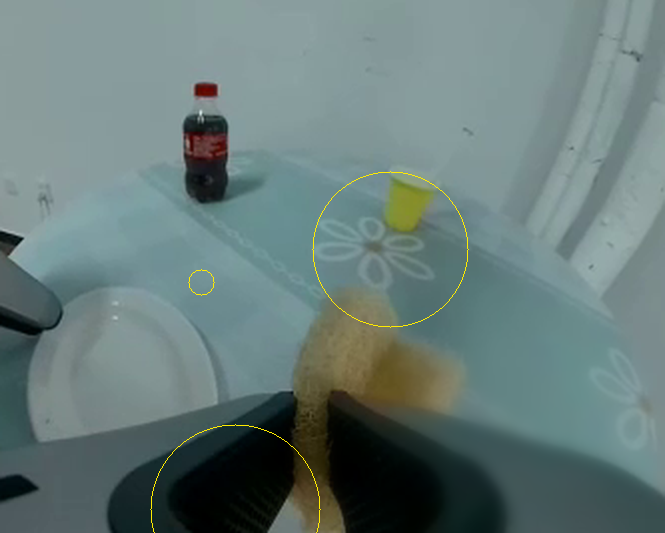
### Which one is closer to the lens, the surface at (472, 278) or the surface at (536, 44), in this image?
surface at (472, 278)

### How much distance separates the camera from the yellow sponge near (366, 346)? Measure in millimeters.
123

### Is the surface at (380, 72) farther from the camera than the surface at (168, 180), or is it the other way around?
surface at (380, 72)

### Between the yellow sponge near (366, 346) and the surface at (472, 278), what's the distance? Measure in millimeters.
296

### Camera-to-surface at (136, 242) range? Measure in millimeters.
307

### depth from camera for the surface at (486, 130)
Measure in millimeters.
757

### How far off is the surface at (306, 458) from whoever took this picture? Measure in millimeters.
101

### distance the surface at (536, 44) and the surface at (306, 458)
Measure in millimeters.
994

